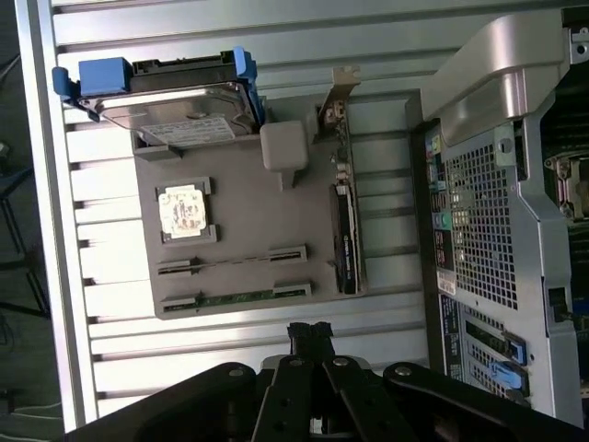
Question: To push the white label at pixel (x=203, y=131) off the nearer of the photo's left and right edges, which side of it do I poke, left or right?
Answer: Right

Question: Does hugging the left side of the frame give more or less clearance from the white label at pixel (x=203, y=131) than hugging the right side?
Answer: Less

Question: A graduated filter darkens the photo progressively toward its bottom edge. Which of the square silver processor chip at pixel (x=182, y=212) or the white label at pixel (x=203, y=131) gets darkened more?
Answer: The square silver processor chip

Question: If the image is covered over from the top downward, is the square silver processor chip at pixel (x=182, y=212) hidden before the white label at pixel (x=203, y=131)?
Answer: No

